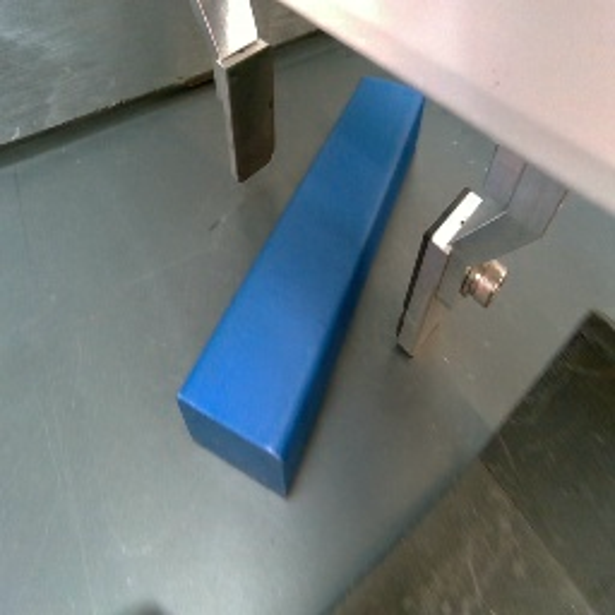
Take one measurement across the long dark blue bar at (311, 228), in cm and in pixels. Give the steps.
Actual size ≈ 14.5 cm
Edge pixels: (227, 460), (366, 79)
Size in the image = √((366 − 227)² + (460 − 79)²) = 406 px
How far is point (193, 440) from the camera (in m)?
0.12
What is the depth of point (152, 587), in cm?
9.6
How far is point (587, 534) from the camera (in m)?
0.09
